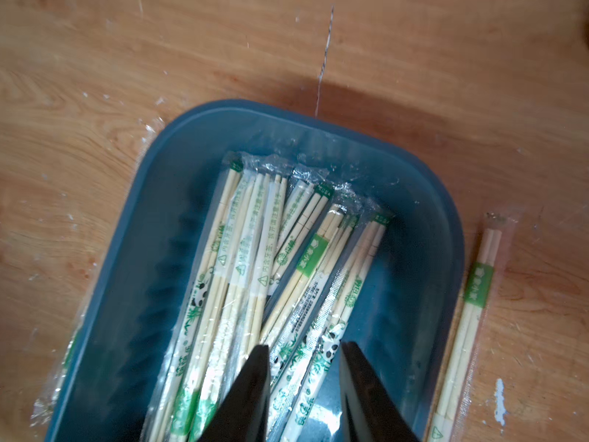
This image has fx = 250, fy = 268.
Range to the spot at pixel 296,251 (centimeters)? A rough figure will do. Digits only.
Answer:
18
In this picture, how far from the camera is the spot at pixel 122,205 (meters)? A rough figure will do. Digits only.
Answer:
0.20
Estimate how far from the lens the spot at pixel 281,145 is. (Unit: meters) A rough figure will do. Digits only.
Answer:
0.15
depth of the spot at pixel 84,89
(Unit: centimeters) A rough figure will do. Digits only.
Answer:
21
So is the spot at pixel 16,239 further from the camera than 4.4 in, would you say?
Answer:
Yes.
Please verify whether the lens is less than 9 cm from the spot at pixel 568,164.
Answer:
No.
